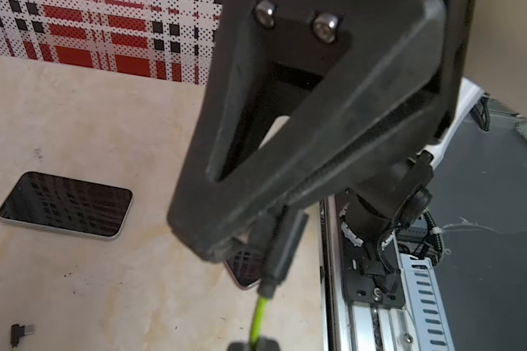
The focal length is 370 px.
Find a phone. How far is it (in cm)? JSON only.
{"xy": [67, 205], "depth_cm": 46.5}
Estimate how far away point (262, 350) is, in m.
0.09
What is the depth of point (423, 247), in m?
0.48
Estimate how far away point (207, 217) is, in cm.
9.1
